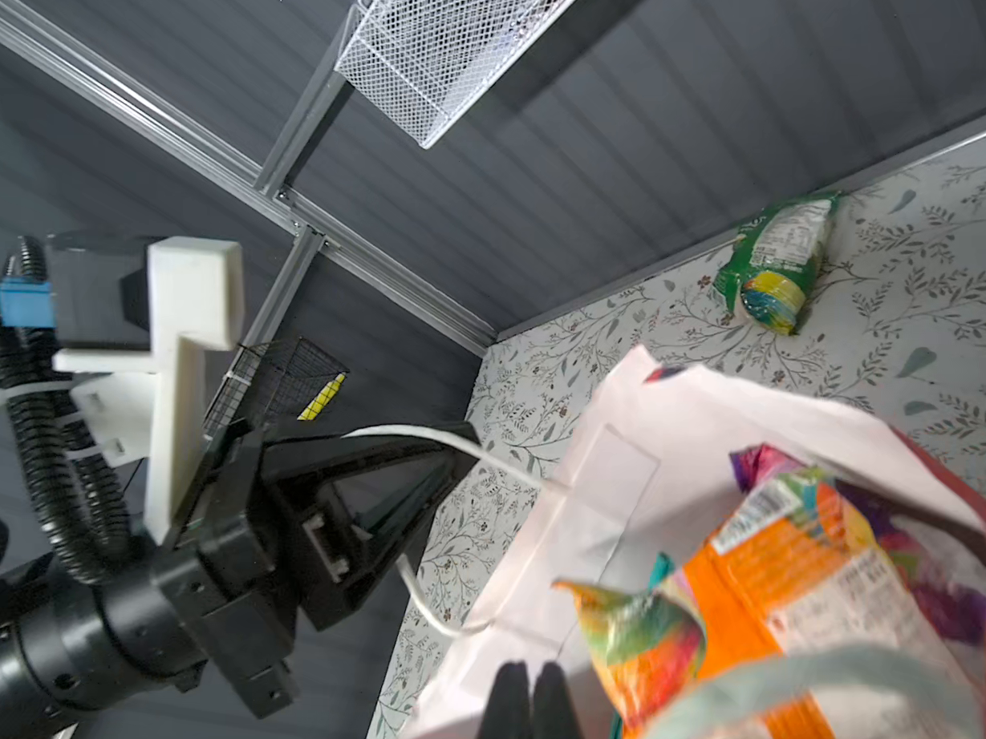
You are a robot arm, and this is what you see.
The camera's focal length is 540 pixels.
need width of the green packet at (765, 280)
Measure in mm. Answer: Around 92 mm
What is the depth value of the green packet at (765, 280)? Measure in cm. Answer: Around 54.4 cm
